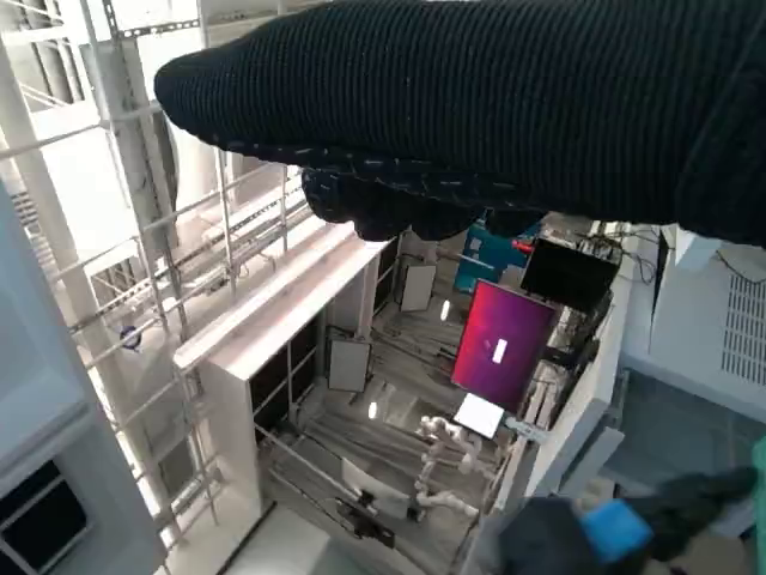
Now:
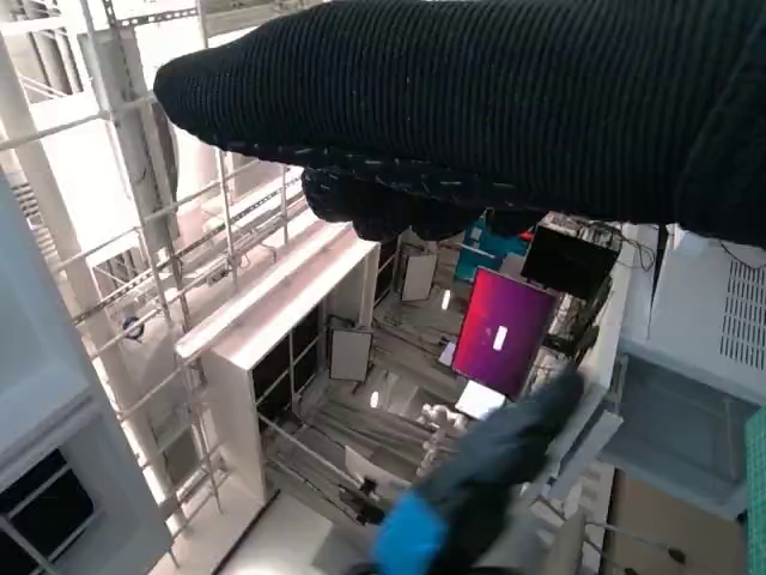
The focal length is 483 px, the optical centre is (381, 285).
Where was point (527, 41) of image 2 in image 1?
on the gripper
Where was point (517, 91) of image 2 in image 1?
on the gripper
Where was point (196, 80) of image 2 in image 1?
on the gripper
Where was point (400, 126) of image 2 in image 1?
on the gripper
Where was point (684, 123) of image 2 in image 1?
on the gripper
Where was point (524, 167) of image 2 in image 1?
on the gripper
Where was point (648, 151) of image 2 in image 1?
on the gripper
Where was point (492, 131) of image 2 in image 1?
on the gripper
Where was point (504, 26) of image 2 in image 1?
on the gripper
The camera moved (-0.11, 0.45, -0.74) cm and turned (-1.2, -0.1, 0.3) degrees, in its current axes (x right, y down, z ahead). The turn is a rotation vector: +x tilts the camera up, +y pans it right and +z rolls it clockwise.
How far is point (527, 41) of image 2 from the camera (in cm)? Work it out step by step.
Same point in image 1: it moves with the camera, so can't triangulate
Depth by eye ≈ 5.9 cm
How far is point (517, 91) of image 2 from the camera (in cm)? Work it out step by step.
Same point in image 1: it moves with the camera, so can't triangulate
Depth by eye ≈ 6.0 cm
